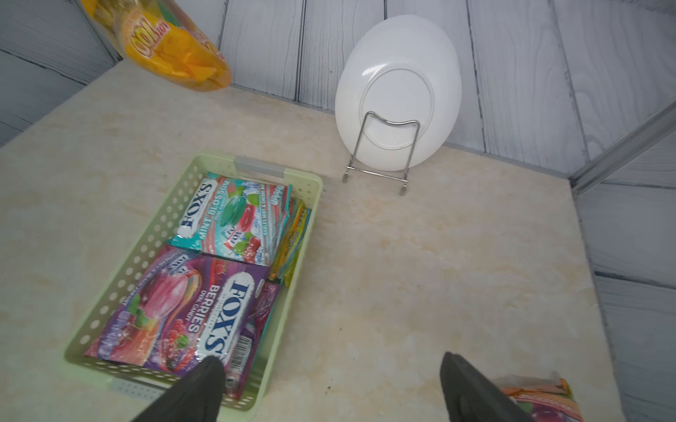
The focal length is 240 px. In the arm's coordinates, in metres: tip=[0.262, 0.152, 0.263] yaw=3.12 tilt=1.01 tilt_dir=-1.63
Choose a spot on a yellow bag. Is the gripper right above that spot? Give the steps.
Yellow bag: at (153, 34)
Where the gripper would land: (323, 372)
Error right in the image ≈ -0.204 m
Error up in the image ≈ 0.300 m
Image right, in the arm's axes = (cos(yaw), sin(yaw)) = (cos(3.12), sin(3.12)) = (-1.000, 0.022)
Image up, in the arm's axes = (-sin(yaw), cos(yaw)) = (-0.022, -1.000)
Move = error right × image right + error up × image up = -0.204 × (-1.000, 0.022) + 0.300 × (-0.022, -1.000) = (0.197, -0.304) m
Goal = tip + move = (0.262, 0.152) + (0.197, -0.304) = (0.459, -0.152) m
Length of the move = √(0.197² + (-0.304)²) = 0.362 m
Lined up (within 0.02 m)? 0.362 ≥ 0.02, so no
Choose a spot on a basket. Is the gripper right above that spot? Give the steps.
Basket: at (99, 372)
Where the gripper would land: (323, 372)
Error right in the image ≈ -0.218 m
Error up in the image ≈ -0.005 m
Image right, in the arm's axes = (cos(yaw), sin(yaw)) = (cos(3.12), sin(3.12)) = (-1.000, 0.022)
Image up, in the arm's axes = (-sin(yaw), cos(yaw)) = (-0.022, -1.000)
Move = error right × image right + error up × image up = -0.218 × (-1.000, 0.022) + (-0.005) × (-0.022, -1.000) = (0.218, 0.000) m
Goal = tip + move = (0.262, 0.152) + (0.218, 0.000) = (0.480, 0.152) m
Length of the move = √(0.218² + 0.000²) = 0.218 m
Lined up (within 0.02 m)? 0.218 ≥ 0.02, so no
